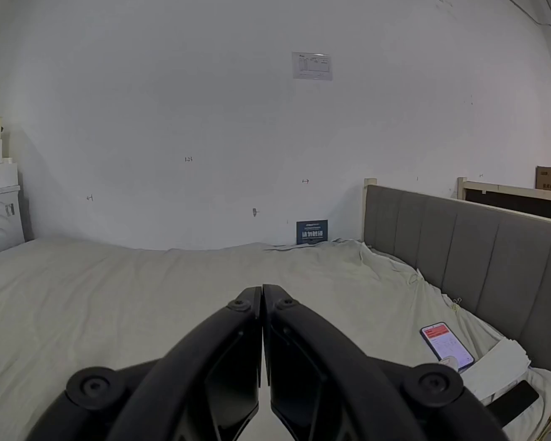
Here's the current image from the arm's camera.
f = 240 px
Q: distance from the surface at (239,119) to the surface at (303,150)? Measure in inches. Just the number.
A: 14.5
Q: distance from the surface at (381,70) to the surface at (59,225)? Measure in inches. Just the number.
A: 88.1
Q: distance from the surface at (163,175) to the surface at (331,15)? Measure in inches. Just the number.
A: 53.0
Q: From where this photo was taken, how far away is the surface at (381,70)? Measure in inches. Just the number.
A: 44.4
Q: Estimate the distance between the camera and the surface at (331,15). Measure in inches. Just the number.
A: 40.0
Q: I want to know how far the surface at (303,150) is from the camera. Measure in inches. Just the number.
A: 46.8
